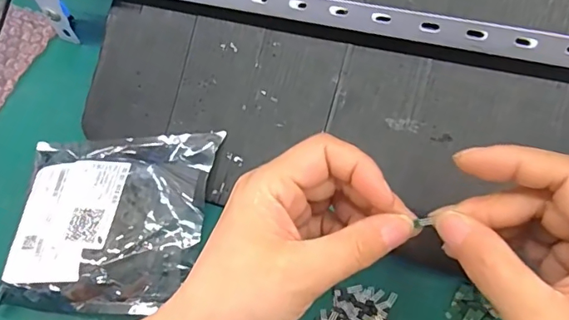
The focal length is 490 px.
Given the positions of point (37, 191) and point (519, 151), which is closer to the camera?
point (519, 151)

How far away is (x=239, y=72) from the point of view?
329 mm

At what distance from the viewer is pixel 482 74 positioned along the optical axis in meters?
0.300

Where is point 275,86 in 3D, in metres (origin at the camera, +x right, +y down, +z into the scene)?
(-0.006, -0.048, 0.326)

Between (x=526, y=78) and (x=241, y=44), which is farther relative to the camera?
(x=241, y=44)

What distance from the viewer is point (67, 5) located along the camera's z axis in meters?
0.422

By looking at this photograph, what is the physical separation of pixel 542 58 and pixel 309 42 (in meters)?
0.134

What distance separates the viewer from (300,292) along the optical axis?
0.206m

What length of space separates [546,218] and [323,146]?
0.096 metres

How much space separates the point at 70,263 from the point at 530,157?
0.791 ft

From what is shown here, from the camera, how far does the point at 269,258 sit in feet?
0.684

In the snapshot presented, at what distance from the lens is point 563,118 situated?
29.0cm

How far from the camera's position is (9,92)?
386 millimetres

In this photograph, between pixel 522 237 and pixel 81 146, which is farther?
pixel 81 146

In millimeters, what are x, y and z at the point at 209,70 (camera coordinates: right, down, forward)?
(-52, -61, 334)

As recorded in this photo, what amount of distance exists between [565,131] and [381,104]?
4.06 inches

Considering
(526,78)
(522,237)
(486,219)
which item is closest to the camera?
(486,219)

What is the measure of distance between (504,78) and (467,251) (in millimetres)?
138

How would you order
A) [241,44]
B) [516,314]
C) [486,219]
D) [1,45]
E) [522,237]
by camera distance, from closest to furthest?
[516,314] → [486,219] → [522,237] → [241,44] → [1,45]

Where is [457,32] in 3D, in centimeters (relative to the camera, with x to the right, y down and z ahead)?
(9.7, -7.2, 28.1)

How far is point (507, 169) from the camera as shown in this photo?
20.0 centimetres

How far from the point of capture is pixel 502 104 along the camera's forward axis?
29.7cm

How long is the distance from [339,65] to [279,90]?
0.042 metres
